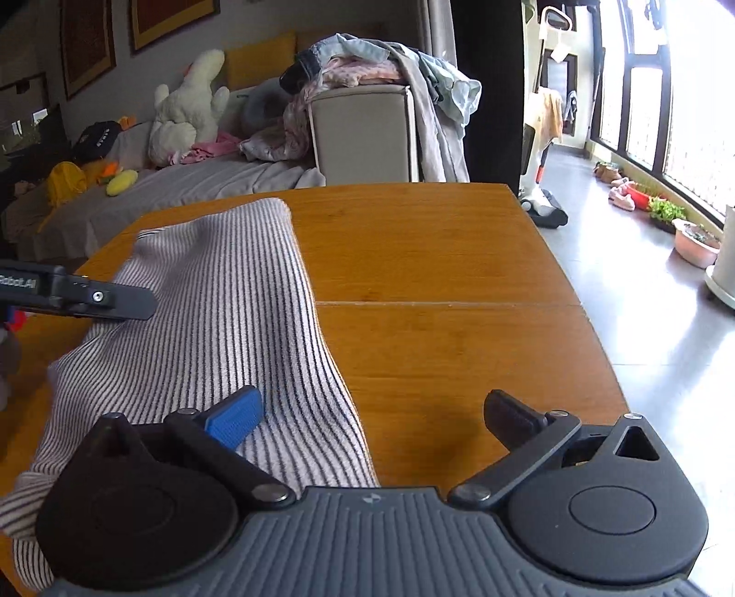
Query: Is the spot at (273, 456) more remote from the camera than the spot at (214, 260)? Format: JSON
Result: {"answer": false}
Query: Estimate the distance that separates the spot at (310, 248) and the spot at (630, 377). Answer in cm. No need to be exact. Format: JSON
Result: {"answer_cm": 98}
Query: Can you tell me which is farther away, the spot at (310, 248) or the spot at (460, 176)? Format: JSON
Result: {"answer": "spot at (460, 176)"}
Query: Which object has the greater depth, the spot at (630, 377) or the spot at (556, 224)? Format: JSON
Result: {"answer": "spot at (556, 224)"}
